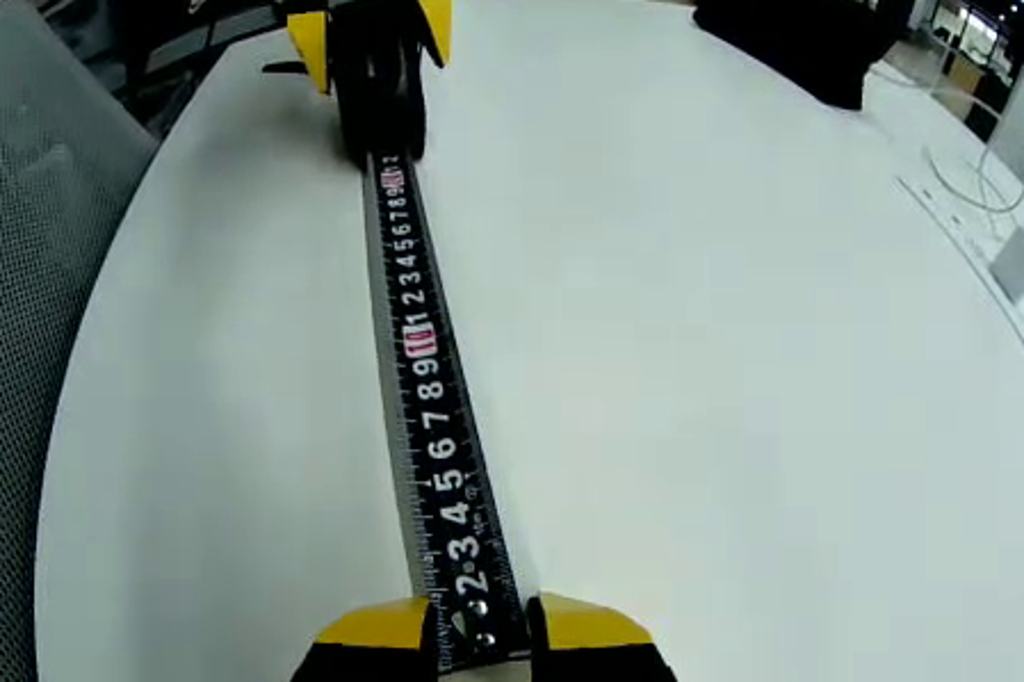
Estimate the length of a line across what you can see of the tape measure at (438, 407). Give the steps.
Physical size ≈ 2.8 cm
Edges: (385, 421), (469, 400)
Apparent size = √((469 - 385)² + (421 - 400)²) = 87 px
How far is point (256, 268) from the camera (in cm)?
20.2
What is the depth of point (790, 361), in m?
0.167
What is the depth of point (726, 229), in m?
0.211
